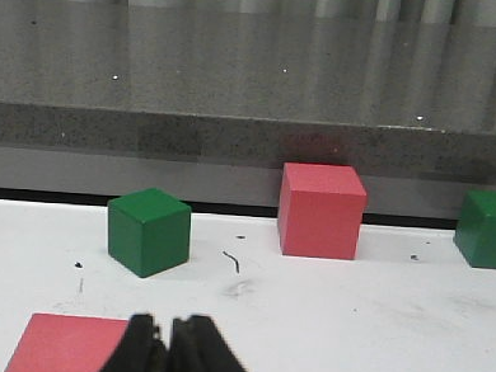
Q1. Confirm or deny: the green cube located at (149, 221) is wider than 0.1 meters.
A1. no

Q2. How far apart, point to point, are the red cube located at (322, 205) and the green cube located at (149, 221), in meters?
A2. roughly 0.142 meters

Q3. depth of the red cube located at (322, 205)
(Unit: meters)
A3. roughly 0.498 meters

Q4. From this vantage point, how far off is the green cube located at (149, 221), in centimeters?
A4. roughly 46.2 centimeters

